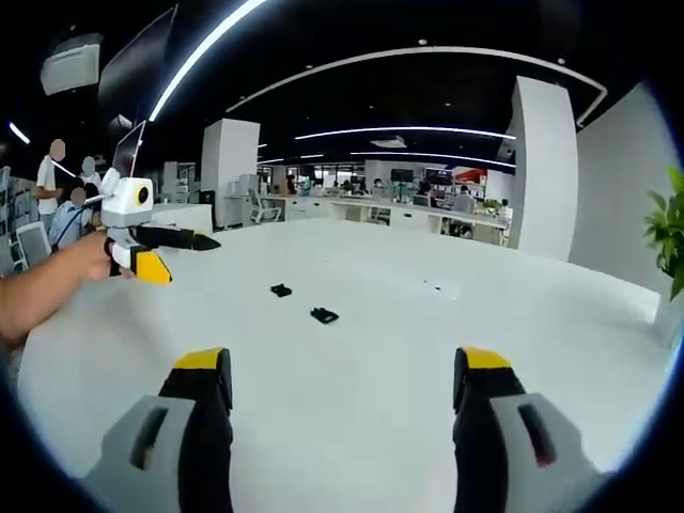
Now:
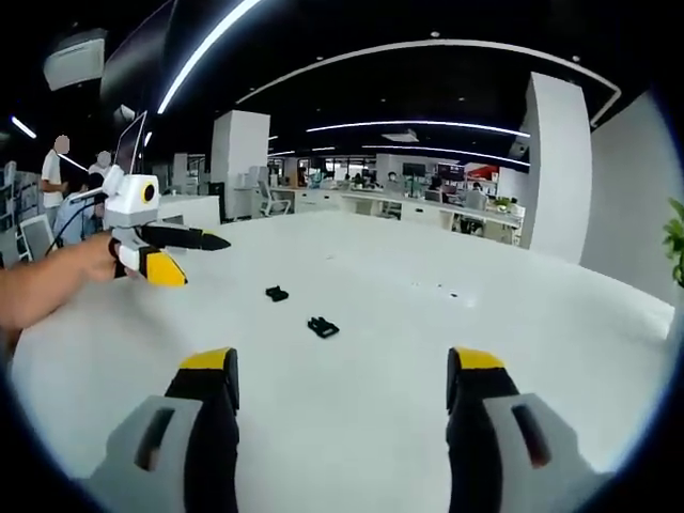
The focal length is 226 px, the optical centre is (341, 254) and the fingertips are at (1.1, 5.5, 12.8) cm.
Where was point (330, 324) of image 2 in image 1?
[330, 313]
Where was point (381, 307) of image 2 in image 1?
[375, 300]
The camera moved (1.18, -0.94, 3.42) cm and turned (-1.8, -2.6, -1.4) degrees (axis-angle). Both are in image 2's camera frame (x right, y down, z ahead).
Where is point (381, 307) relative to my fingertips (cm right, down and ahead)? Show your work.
Same point in image 1: (375, 300)
Lens distortion: small
Without the rotation = (375, 300) rotated by (1.8, 2.6, 1.4) degrees = (384, 294)
Disparity in y = 294 - 307 = -13 px
Pixels from centre = 294 - 254 = 40 px
Depth = (focal length * move down - pixels from centre * move ahead) / disparity = (226 * (-0.94) - 40 * 3.42) / (-13) = (-212.44 - 136.8) / (-13) = -349.24 / (-13) = 26.9 cm
Right of the camera ≈ 4.9 cm
Down from the camera ≈ 6.5 cm
Offset = (right, down, depth) - fingertips = (4.9, 6.5, 26.9) - (1.1, 5.5, 12.8) = (3.8, 1.0, 14.1) cm
Between the fingers? no
